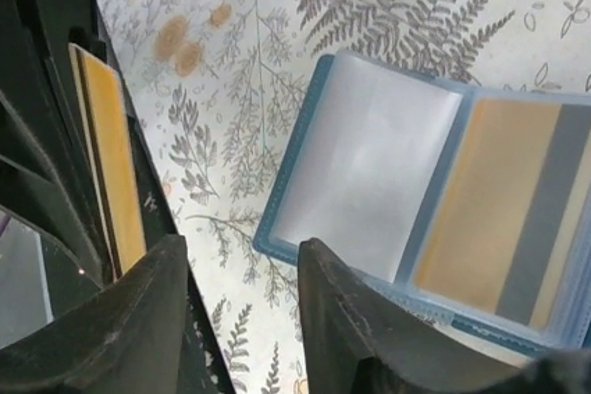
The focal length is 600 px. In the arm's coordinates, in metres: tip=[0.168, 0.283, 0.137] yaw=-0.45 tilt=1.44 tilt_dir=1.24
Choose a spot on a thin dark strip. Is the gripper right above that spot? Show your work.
Thin dark strip: pixel (576, 116)
Spot straight below the gripper: (470, 345)
Offset right in the picture: about 0.062 m
Offset up in the picture: about 0.072 m
Picture right, in the arm's axes = (cos(yaw), sin(yaw)) = (cos(-0.45), sin(-0.45)) = (0.900, -0.435)
Picture up, in the arm's axes = (-sin(yaw), cos(yaw)) = (0.435, 0.900)
Move = offset right * picture right + offset up * picture up = 0.062 * (0.900, -0.435) + 0.072 * (0.435, 0.900) = (0.087, 0.038) m
Goal = tip + move = (0.168, 0.283) + (0.087, 0.038) = (0.255, 0.321) m
Distance to move = sqrt(0.087^2 + 0.038^2) = 0.095 m
Lined up (within 0.02 m)? 0.095 >= 0.02, so no
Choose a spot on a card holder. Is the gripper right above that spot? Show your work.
Card holder: pixel (458, 183)
Spot straight below the gripper: (470, 345)
Offset right in the picture: about 0.013 m
Offset up in the picture: about 0.062 m
Picture right, in the arm's axes = (cos(yaw), sin(yaw)) = (cos(-0.45), sin(-0.45)) = (0.900, -0.435)
Picture up, in the arm's axes = (-sin(yaw), cos(yaw)) = (0.435, 0.900)
Move = offset right * picture right + offset up * picture up = 0.013 * (0.900, -0.435) + 0.062 * (0.435, 0.900) = (0.039, 0.050) m
Goal = tip + move = (0.168, 0.283) + (0.039, 0.050) = (0.207, 0.333) m
Distance to move = sqrt(0.039^2 + 0.050^2) = 0.063 m
Lined up (within 0.02 m)? 0.063 >= 0.02, so no
